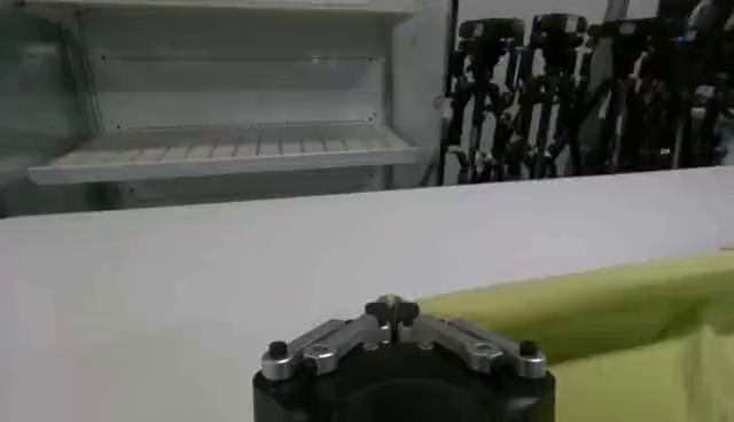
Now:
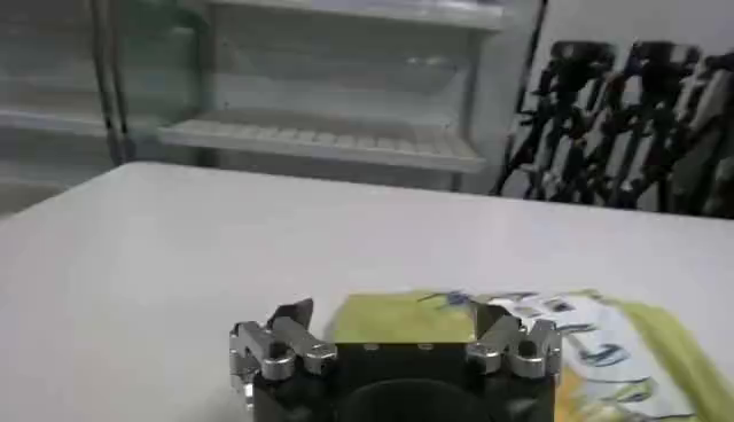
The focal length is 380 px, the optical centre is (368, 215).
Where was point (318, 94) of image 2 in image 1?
[226, 103]
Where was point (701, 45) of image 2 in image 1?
[584, 15]
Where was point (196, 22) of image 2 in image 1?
[60, 34]
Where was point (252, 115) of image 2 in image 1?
[153, 136]
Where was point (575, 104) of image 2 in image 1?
[492, 81]
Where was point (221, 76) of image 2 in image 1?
[106, 95]
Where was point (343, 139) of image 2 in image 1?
[265, 148]
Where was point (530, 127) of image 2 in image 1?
[452, 109]
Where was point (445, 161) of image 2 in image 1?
[380, 155]
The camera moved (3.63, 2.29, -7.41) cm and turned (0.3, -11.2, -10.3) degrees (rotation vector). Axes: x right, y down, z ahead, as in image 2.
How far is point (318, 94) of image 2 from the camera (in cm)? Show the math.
In image 1: (226, 103)
Lens distortion: small
Corrected for the turn = (226, 103) rotated by (-0.3, 11.2, 10.3) degrees = (326, 94)
Parallax in x = 326 - 318 = 8 px, too small to triangulate
Estimated depth: about 133.1 cm
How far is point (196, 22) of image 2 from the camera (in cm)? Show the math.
In image 1: (60, 34)
Lens distortion: small
Corrected for the turn = (60, 34) rotated by (-0.3, 11.2, 10.3) degrees = (199, 17)
Parallax in y = 17 - 22 = -5 px, too small to triangulate
Estimated depth: about 120.3 cm
